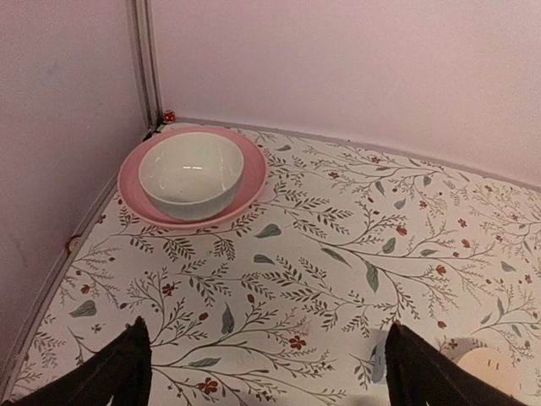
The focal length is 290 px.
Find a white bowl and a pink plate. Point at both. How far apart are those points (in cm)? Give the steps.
White bowl: pixel (190, 172), depth ≈ 34.3 cm
Pink plate: pixel (254, 177), depth ≈ 36.4 cm
Difference across the image ≈ 7.8 cm
Depth difference = 36.4 − 34.3 = 2.1 cm
Straight-line distance = √(difference across the image² + depth difference²) = √(7.8² + 2.1²) = 8.1 cm
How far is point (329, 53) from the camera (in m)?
0.396
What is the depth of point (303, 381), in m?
0.219
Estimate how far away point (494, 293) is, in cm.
28.1
